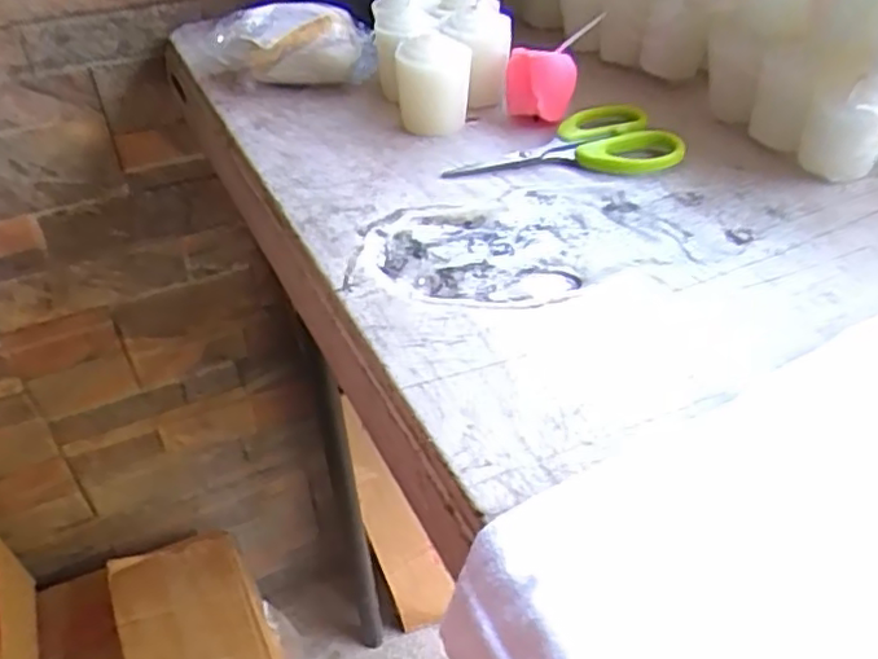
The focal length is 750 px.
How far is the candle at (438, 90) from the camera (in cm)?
39.4
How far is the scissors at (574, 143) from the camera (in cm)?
37.9
